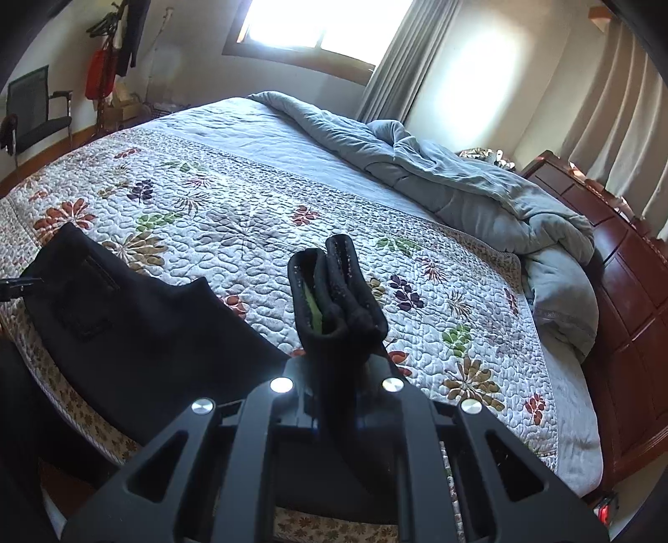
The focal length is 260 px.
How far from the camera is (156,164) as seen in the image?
1.722 feet

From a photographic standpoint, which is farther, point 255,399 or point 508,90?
point 508,90

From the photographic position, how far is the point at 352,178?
34.82 inches

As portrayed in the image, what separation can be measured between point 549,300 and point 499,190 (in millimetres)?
409

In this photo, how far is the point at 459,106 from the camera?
4.992 feet

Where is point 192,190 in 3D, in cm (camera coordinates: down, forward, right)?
(-19.1, 50.0, -32.7)

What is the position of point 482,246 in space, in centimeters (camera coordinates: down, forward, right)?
(-8.6, 71.1, 46.3)

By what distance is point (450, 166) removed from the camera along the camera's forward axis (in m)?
0.826

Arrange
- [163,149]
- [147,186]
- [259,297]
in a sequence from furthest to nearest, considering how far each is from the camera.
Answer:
[163,149], [147,186], [259,297]

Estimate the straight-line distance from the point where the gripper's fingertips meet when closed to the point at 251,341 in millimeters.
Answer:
196

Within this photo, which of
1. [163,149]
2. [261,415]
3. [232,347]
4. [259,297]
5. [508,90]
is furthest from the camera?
[508,90]

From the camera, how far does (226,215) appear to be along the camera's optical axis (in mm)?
470

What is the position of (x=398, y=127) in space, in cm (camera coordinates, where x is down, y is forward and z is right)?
(-70.9, 107.0, 30.4)

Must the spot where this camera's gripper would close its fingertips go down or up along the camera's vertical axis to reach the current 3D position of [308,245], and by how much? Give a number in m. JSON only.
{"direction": "up", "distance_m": 0.090}

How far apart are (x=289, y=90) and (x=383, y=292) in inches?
80.57

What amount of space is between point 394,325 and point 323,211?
34.6 cm

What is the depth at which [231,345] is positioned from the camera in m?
0.281

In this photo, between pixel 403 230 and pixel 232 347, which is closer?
pixel 232 347

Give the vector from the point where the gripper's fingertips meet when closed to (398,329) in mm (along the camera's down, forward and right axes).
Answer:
(53, 272, 102)

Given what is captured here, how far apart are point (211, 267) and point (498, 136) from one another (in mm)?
2306

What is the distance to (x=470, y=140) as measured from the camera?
1.690 m

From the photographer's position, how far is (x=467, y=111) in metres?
1.541

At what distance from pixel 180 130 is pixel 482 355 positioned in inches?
47.87

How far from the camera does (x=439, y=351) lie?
38.9 cm

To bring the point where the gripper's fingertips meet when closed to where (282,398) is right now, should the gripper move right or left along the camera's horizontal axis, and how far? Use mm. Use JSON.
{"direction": "left", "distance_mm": 18}

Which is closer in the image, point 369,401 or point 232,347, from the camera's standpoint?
point 369,401

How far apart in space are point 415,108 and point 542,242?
144.9 centimetres
